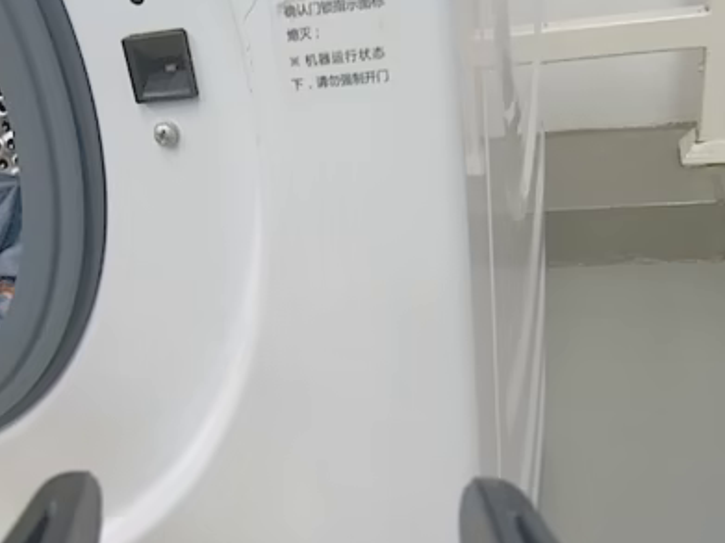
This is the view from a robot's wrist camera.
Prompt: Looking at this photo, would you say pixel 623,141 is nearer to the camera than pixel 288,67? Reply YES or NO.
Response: NO.

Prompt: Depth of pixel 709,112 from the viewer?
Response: 1.093 meters.

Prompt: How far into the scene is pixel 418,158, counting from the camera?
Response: 0.273 meters.

